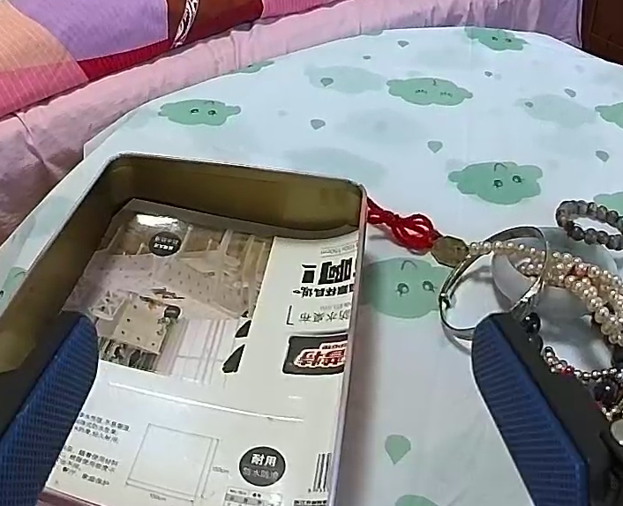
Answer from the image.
- Which one is deeper in the image, the spot at 237,273 or the spot at 68,405?
- The farther one is the spot at 237,273.
- How much more depth does the spot at 597,4 have than the spot at 475,180?
- Something like 92.8 centimetres.
- What depth would a depth sensor at the camera report for the spot at 244,247?
- It's about 31.0 centimetres away.
- The spot at 250,222 closer than 19 centimetres to the lens?
- No.
- In this picture, how far from the camera is the spot at 93,459?
- Its depth is about 20.8 centimetres.
